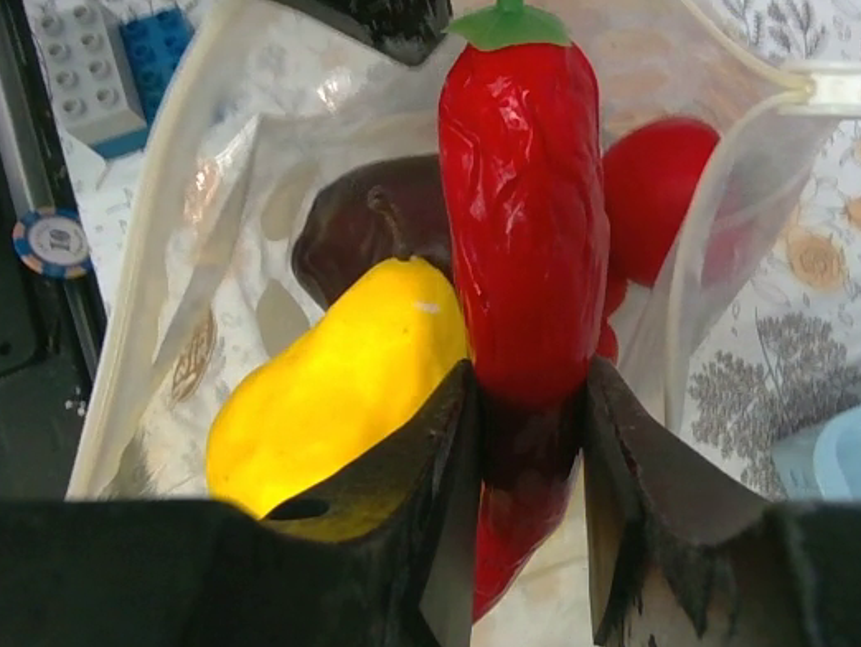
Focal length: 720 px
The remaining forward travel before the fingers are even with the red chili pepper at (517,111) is 0.5 centimetres.
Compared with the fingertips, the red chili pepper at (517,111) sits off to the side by 0.2 centimetres left.
